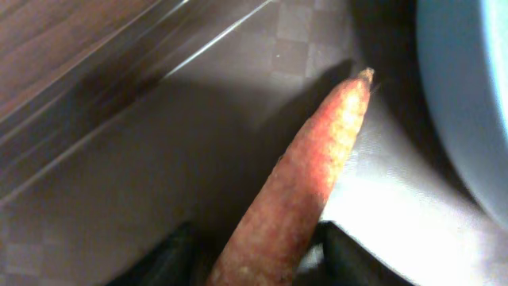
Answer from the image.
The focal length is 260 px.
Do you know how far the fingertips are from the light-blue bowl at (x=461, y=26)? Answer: The separation between the fingertips and the light-blue bowl at (x=461, y=26) measures 8.5cm.
